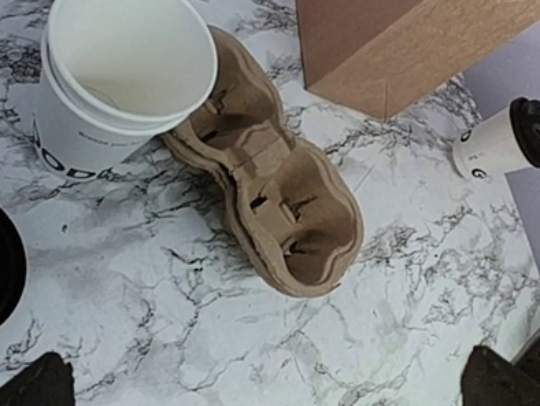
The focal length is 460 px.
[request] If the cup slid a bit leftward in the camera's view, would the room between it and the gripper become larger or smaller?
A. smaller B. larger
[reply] B.
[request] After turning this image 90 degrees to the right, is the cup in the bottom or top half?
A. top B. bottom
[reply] A.
